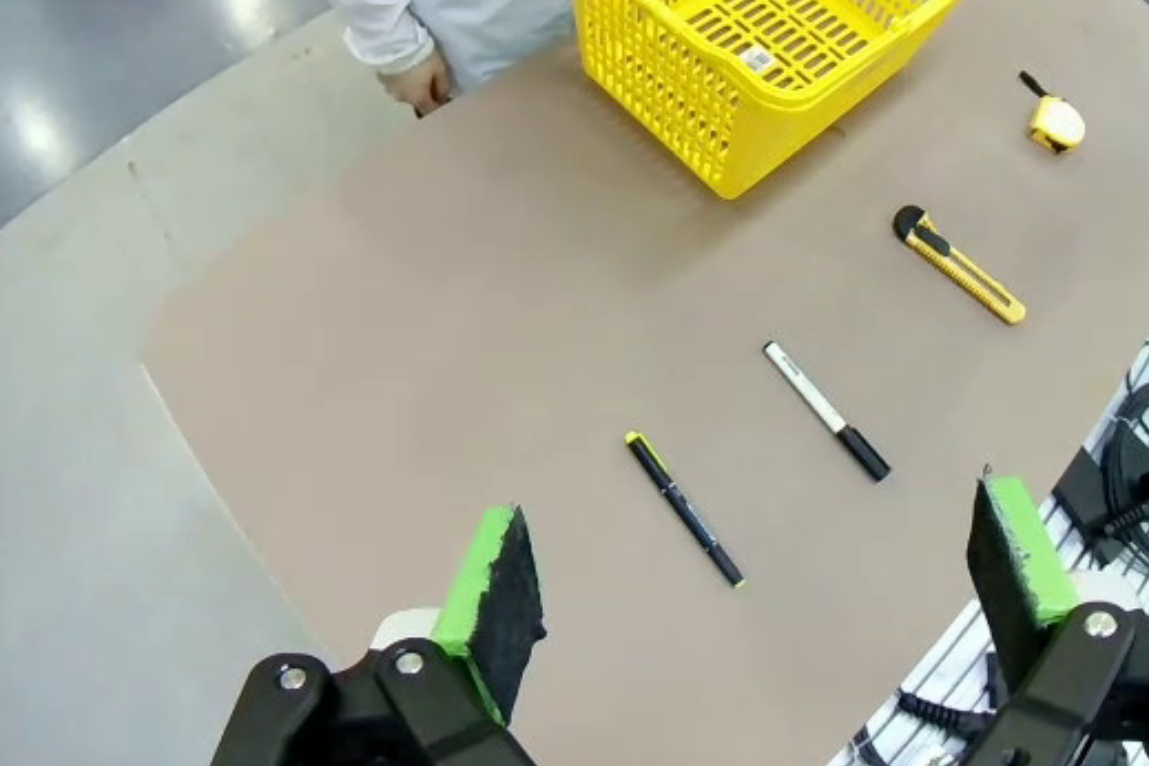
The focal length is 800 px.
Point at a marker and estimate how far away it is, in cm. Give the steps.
Pixel: (840, 428)
Opposite edges: (766, 344), (884, 476)
Size in the image = √((884 − 766)² + (476 − 344)²) = 177 px
Physical size ≈ 13.7 cm
Depth = focal length × physical size / size in the image = 800 × 13.7 / 177 = 61.9 cm
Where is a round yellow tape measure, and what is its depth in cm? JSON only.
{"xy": [1057, 125], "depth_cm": 76.5}
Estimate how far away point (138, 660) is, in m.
1.073
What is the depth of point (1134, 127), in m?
0.828
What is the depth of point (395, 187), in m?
0.627
